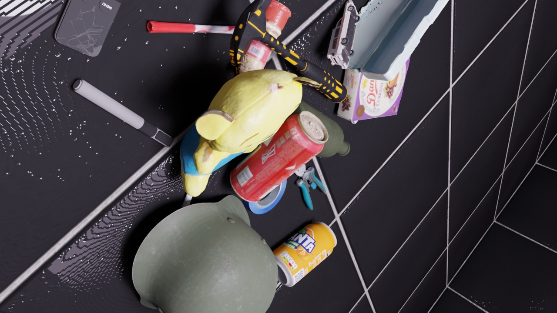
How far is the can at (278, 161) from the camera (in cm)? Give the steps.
Endpoints: (238, 196), (320, 120)
Actual size ≈ 16.9 cm
Size in pixels = √((320 - 238)² + (196 - 120)²) = 112 px
Focal length ≈ 400 px
Distance = focal length × actual size / size in pixels = 400 × 16.9 / 112 = 60.4 cm
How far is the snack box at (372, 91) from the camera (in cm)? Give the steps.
Endpoints: (337, 115), (409, 60)
Actual size ≈ 17.5 cm
Size in pixels = √((409 - 337)² + (115 - 60)²) = 91 px
Distance = focal length × actual size / size in pixels = 400 × 17.5 / 91 = 76.9 cm
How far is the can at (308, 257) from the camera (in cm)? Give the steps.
Endpoints: (278, 280), (335, 235)
Actual size ≈ 15.3 cm
Size in pixels = √((335 - 278)² + (280 - 235)²) = 73 px
Distance = focal length × actual size / size in pixels = 400 × 15.3 / 73 = 83.8 cm
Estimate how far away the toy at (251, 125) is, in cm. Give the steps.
Endpoints: (296, 74), (185, 193)
Actual size ≈ 20.3 cm
Size in pixels = √((296 - 185)² + (193 - 74)²) = 163 px
Distance = focal length × actual size / size in pixels = 400 × 20.3 / 163 = 49.8 cm
